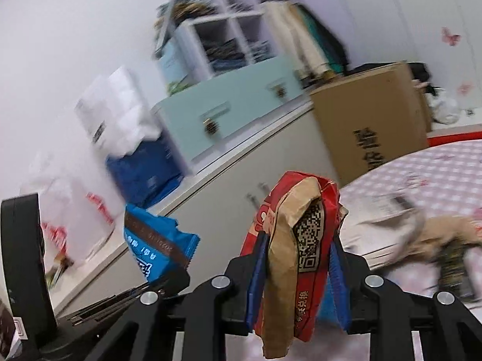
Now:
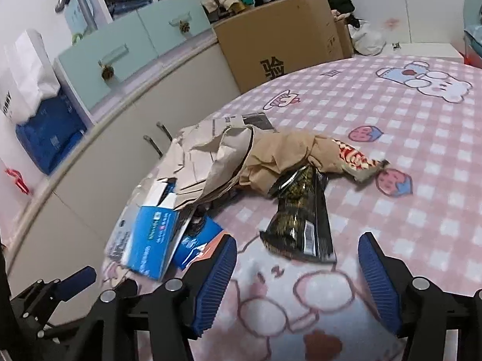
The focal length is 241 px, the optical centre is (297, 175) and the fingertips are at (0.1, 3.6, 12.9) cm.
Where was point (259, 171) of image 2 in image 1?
[427, 244]
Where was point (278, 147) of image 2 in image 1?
[441, 227]
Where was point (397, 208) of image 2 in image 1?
out of view
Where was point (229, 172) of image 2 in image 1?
[406, 244]
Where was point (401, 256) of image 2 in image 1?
out of view
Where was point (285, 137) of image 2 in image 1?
[445, 220]
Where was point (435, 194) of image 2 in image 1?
out of view
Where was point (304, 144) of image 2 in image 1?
[455, 225]
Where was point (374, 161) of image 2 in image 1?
out of view
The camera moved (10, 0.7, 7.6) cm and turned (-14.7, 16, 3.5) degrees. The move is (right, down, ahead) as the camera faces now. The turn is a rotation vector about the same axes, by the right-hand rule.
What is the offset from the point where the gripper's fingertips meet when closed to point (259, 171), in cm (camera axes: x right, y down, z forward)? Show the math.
Match in image 1: (427, 244)
Lens distortion: too large to triangulate
Depth ~ 18.0 cm
Right of the camera = (x - centre x) * depth / focal length = (259 - 297) * 18.0 / 241 = -2.8 cm
Down from the camera = (y - centre y) * depth / focal length = (171 - 175) * 18.0 / 241 = -0.3 cm
From the fingertips = (right, down, depth) - fingertips = (-2.8, -0.3, 18.0) - (0.1, 3.6, 12.9) = (-2.9, -3.9, 5.1) cm
Between the fingers? no
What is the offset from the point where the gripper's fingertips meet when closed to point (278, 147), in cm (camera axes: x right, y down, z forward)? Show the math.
Match in image 1: (441, 227)
Lens distortion: too large to triangulate
Depth ~ 17.6 cm
Right of the camera = (x - centre x) * depth / focal length = (278 - 297) * 17.6 / 241 = -1.4 cm
Down from the camera = (y - centre y) * depth / focal length = (147 - 175) * 17.6 / 241 = -2.0 cm
From the fingertips = (right, down, depth) - fingertips = (-1.4, -2.0, 17.6) - (0.1, 3.6, 12.9) = (-1.5, -5.6, 4.7) cm
Between the fingers? no
